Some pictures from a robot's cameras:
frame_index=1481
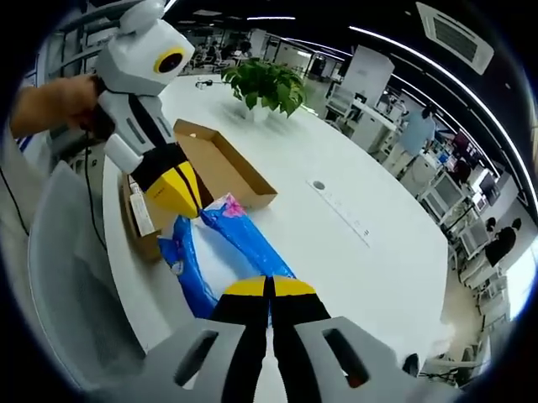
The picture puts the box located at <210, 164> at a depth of 40 cm.
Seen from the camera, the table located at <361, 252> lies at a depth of 41 cm.
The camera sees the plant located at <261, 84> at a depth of 59 cm.
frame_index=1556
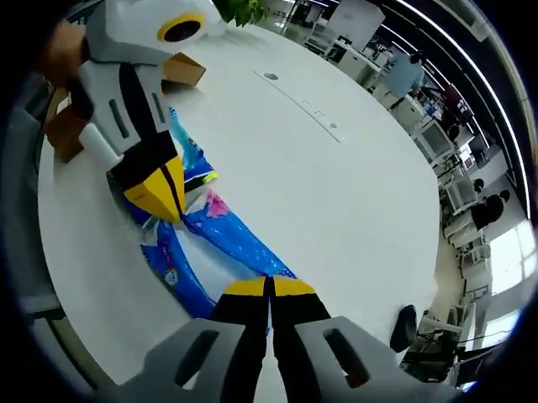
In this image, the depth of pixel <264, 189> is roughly 23 cm.
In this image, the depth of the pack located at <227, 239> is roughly 14 cm.
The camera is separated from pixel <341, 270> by 22 cm.
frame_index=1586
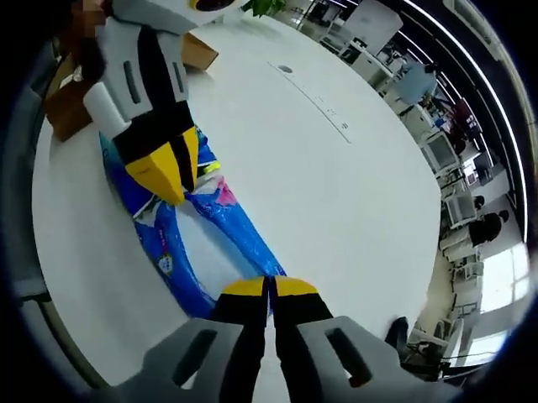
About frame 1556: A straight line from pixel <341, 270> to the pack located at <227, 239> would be 17 cm long.
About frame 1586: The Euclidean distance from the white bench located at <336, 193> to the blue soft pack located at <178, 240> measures 22 cm.
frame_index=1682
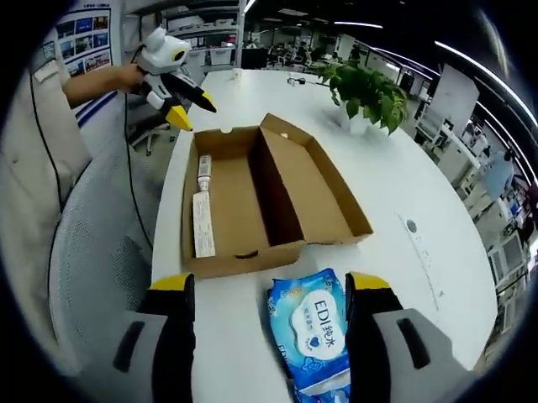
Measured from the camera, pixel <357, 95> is 47 cm away.
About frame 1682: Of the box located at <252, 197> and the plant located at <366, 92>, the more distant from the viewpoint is the plant.
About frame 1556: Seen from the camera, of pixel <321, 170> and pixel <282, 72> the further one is pixel <282, 72>.
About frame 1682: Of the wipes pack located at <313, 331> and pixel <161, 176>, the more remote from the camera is pixel <161, 176>.
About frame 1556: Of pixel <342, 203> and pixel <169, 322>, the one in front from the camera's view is pixel <169, 322>.
